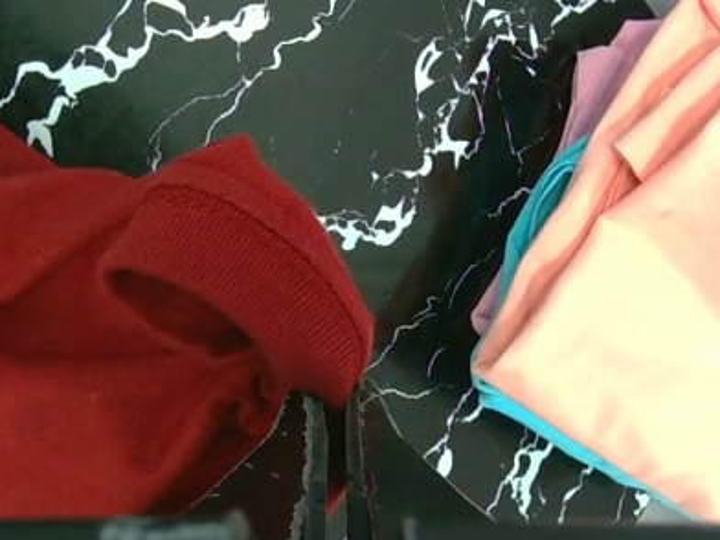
Which of point 544,48 and point 601,340 is at the greater distance from the camera?
Point 544,48.
What's the front-to-back distance from point 318,333 to point 643,390, relative to the camera in meters?
Something like 0.187m.
depth from camera for point 643,26
(in meters)
I'd estimate 0.376m.
Between point 643,390 and point 544,48, how far is it in meters?
About 0.181m apart.
